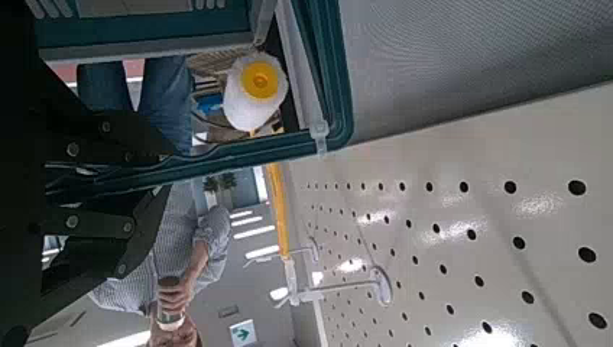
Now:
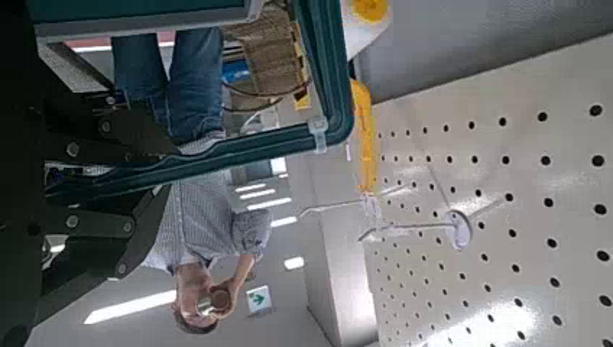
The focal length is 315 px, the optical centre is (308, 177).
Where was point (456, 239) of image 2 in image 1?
[381, 296]
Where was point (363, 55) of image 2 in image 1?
[305, 104]
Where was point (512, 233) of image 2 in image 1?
[421, 296]
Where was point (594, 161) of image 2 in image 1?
[469, 234]
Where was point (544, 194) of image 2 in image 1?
[439, 261]
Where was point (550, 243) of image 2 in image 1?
[448, 309]
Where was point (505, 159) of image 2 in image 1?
[408, 223]
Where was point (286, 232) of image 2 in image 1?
[271, 261]
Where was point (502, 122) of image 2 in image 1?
[402, 187]
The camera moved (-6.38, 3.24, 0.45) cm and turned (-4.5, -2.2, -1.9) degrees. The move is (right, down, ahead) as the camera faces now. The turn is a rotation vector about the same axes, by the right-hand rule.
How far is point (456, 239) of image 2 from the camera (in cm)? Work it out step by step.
Same point in image 1: (381, 296)
Lens distortion: small
Without the rotation = (381, 296) rotated by (4.5, 2.2, 1.9) degrees = (388, 272)
Shift in x = 388 - 456 = -68 px
Pixels from centre = 388 - 308 = 80 px
Depth = (focal length * move right - pixels from centre * move ahead) / shift = (315 * (-6.38) - 80 * 0.45) / (-68) = (-2009.7 - 36) / (-68) = -2045.7 / (-68) = 30.1 cm
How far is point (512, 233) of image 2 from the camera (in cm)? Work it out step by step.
Same point in image 1: (421, 296)
Lens distortion: small
Without the rotation = (421, 296) rotated by (4.5, 2.2, 1.9) degrees = (428, 274)
Shift in x = 428 - 512 = -84 px
Pixels from centre = 428 - 308 = 120 px
Depth = (focal length * move right - pixels from centre * move ahead) / shift = (315 * (-6.38) - 120 * 0.45) / (-84) = (-2009.7 - 54) / (-84) = -2063.7 / (-84) = 24.6 cm
